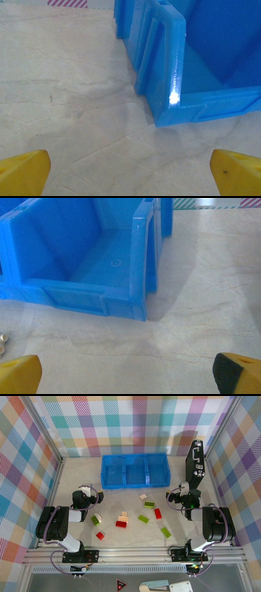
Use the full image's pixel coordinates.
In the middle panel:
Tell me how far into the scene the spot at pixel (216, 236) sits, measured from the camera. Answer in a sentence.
It's roughly 29.0 centimeters from the lens.

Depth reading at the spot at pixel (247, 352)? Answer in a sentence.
It's roughly 16.3 centimeters from the lens.

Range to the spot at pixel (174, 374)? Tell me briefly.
15.9 centimeters from the camera.

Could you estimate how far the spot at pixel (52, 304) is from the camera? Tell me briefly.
20.4 centimeters.

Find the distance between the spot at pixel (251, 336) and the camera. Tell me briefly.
Approximately 17.2 centimeters.

